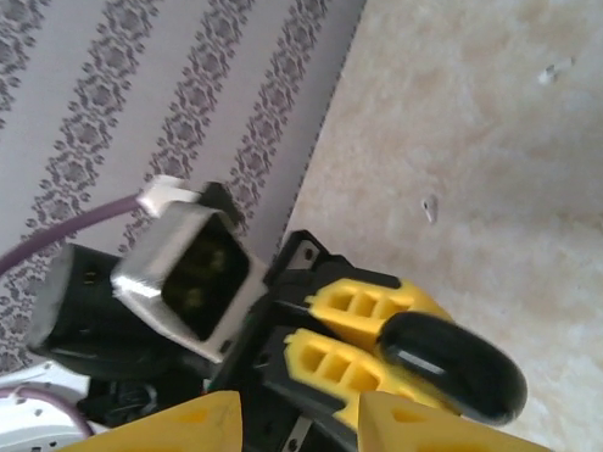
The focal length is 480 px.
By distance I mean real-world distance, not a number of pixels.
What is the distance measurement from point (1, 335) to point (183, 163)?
1.204 ft

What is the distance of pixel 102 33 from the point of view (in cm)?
69.5

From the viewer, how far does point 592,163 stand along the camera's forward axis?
42.3 cm

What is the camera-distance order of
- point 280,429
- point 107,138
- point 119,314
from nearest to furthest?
1. point 280,429
2. point 119,314
3. point 107,138

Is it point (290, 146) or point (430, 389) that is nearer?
point (430, 389)

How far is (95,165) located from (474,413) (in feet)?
2.278

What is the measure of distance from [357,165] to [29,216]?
0.481 metres

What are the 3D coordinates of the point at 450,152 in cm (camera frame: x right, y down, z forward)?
(17.5, -8.6, 56.7)

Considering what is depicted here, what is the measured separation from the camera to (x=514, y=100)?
0.512 metres

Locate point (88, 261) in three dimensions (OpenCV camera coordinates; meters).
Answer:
(-0.113, 0.019, 0.253)

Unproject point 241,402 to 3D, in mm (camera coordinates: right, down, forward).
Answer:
(-26, 76, 204)

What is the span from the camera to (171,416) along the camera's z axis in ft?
0.255

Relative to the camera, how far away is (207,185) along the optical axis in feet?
0.655

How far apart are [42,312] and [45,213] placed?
0.500 metres

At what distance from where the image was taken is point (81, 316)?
245mm

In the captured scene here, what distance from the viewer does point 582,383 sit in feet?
1.230

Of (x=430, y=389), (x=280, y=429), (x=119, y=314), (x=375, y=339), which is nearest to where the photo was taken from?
(x=430, y=389)

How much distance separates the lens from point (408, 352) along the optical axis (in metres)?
0.150

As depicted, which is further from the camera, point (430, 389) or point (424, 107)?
point (424, 107)

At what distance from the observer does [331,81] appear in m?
0.899

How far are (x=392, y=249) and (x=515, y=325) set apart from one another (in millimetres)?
192

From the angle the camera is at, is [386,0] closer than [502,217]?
No

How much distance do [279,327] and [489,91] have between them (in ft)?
1.484
